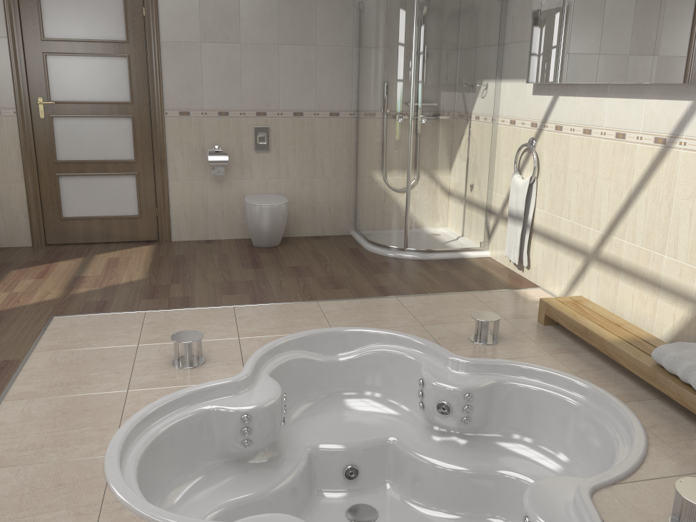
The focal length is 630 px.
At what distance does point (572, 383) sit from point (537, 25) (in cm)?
229

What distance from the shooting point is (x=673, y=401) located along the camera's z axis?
106 inches

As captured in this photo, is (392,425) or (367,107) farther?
(367,107)

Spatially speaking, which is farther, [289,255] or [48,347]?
[289,255]

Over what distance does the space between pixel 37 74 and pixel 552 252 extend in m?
3.92

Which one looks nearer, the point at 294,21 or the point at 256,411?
the point at 256,411

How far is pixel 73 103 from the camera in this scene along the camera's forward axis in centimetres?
482

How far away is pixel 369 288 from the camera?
4107 mm

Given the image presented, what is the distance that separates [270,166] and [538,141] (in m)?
2.20

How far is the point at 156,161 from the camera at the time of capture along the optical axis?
16.5 ft

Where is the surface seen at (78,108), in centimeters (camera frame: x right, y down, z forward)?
(-206, -117, 484)

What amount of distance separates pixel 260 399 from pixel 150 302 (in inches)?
53.4

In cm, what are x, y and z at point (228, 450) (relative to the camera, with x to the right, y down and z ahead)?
(-52, 82, 273)

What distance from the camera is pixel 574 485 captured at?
7.19ft

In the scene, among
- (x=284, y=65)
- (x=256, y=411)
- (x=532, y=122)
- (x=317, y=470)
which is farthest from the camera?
(x=284, y=65)

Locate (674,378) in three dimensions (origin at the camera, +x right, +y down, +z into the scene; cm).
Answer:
(133, 48, 259)

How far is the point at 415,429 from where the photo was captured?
316 cm

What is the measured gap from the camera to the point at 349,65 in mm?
5191

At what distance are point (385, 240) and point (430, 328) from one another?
1.59m

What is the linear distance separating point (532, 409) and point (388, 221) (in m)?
2.25

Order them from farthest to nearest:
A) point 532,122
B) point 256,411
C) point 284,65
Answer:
1. point 284,65
2. point 532,122
3. point 256,411

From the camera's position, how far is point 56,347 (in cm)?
312

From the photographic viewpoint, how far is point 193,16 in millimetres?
4834
